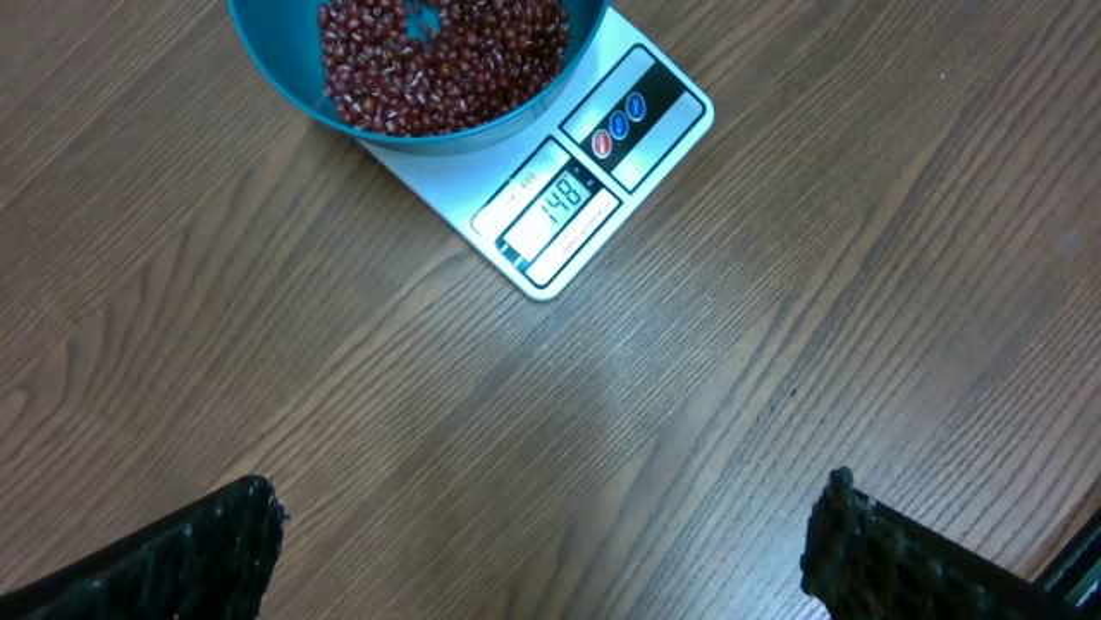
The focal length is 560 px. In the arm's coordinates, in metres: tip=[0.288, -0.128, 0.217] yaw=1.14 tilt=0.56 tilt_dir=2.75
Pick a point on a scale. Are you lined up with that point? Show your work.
Scale: pixel (585, 192)
Spot straight below the gripper: (561, 412)
Gap right in the picture ≈ 0.013 m
Gap up in the picture ≈ 0.123 m
Picture right, in the arm's axes = (cos(yaw), sin(yaw)) = (cos(1.14), sin(1.14)) = (0.418, 0.909)
Picture up, in the arm's axes = (-sin(yaw), cos(yaw)) = (-0.909, 0.418)
Move = gap right * picture right + gap up * picture up = 0.013 * (0.418, 0.909) + 0.123 * (-0.909, 0.418) = (-0.106, 0.063) m
New position = tip + move = (0.288, -0.128) + (-0.106, 0.063) = (0.182, -0.065) m
Distance to move = sqrt((-0.106)^2 + 0.063^2) = 0.123 m
Lined up (within 0.02 m)? 0.123 >= 0.02, so no
